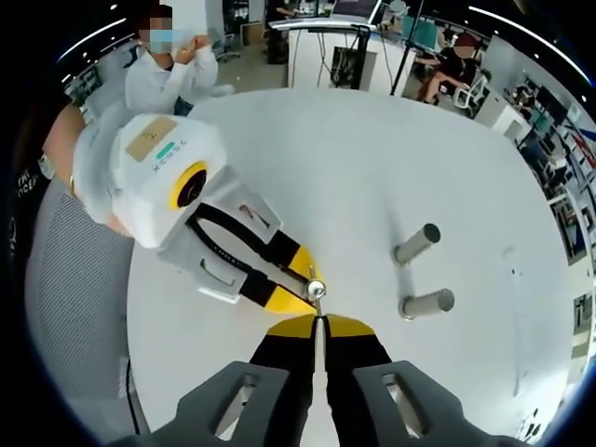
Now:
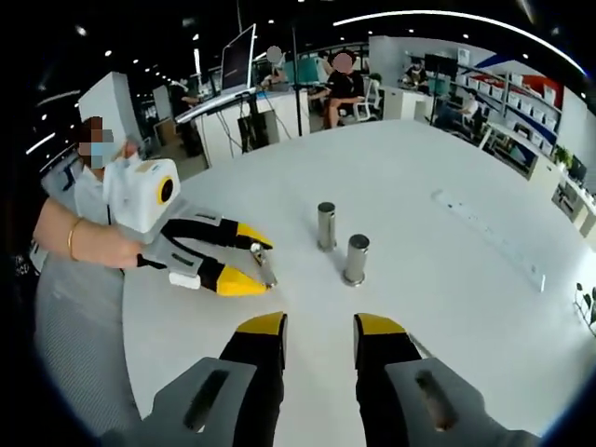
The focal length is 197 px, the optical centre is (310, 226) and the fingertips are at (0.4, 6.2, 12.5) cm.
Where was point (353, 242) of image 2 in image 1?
[441, 301]
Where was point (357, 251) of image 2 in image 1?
[437, 310]
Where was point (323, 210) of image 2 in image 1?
[427, 236]
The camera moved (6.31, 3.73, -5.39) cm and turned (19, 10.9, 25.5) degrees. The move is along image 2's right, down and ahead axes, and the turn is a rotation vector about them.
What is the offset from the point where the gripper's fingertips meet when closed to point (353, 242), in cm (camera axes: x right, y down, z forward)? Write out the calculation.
Match in image 1: (441, 301)
Lens distortion: too large to triangulate
Depth ≈ 17.9 cm
Right of the camera = (x - centre x) × depth / focal length = (353 - 310) × 17.9 / 197 = 3.9 cm
Down from the camera = (y - centre y) × depth / focal length = (242 - 226) × 17.9 / 197 = 1.5 cm
From the fingertips = (right, down, depth) - fingertips = (3.9, 1.5, 17.9) - (0.4, 6.2, 12.5) = (3.5, -4.7, 5.4) cm
Would closing now pinch that exact spot? no
